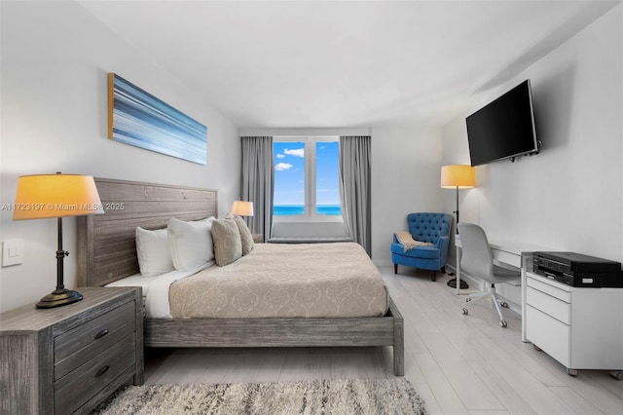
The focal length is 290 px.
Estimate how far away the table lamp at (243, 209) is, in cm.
439.1
